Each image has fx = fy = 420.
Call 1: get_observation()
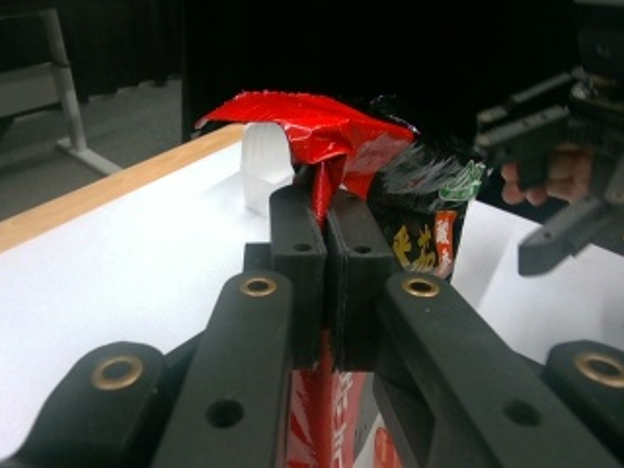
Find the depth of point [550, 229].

About 7.3 inches.

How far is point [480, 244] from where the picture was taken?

About 19.2 inches.

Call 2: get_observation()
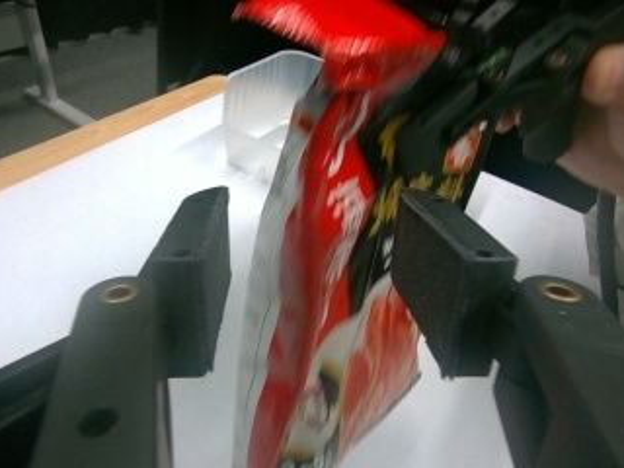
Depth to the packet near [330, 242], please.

About 5.0 inches.

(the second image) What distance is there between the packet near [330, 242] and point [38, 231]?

About 12.9 inches.

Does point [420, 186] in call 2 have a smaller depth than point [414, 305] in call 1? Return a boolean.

False

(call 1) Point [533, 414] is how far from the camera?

About 2.0 inches.

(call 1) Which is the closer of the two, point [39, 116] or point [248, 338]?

Point [248, 338].

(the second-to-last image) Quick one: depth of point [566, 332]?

About 15.5 inches.

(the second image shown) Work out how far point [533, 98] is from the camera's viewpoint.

About 6.9 inches.

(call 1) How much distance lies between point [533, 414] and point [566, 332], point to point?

About 15.9 inches.

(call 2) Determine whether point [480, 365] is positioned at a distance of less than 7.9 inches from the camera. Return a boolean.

True

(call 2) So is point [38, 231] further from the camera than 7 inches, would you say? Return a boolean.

True

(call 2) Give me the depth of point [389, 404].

About 8.5 inches.

